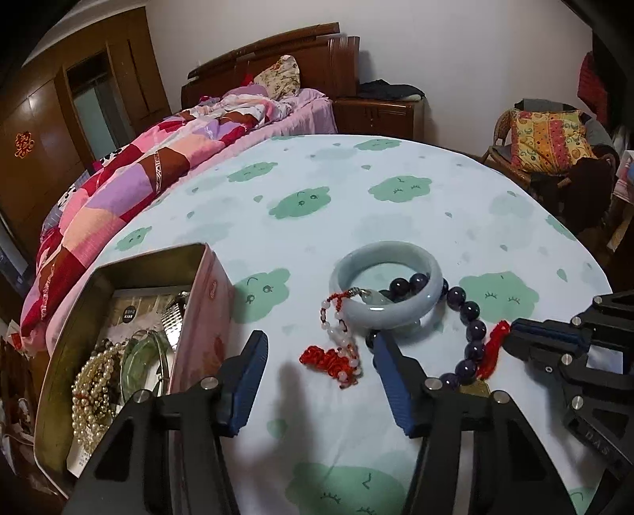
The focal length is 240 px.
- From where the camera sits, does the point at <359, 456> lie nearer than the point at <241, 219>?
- Yes
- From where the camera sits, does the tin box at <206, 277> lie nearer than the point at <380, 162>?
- Yes
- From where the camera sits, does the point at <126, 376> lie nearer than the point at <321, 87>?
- Yes
